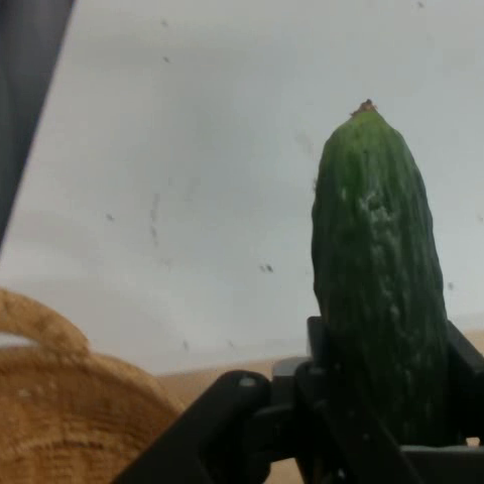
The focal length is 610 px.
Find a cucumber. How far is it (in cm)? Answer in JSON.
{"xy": [378, 276], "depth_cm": 14.0}
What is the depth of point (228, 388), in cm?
12.8
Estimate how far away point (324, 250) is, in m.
0.149
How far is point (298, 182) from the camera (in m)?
0.428
